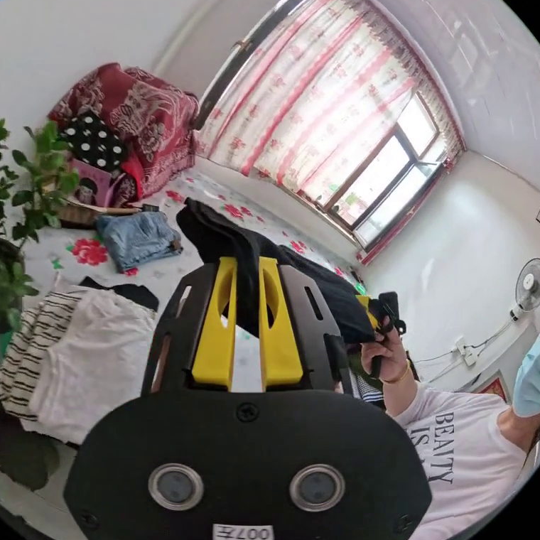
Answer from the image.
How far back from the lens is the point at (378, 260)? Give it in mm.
2874 millimeters

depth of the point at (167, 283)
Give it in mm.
781 millimeters

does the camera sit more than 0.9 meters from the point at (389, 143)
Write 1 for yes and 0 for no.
1

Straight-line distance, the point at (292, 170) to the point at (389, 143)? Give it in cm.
154.8 centimeters

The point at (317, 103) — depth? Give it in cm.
155.3 centimeters

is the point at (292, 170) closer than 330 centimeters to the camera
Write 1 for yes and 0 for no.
1

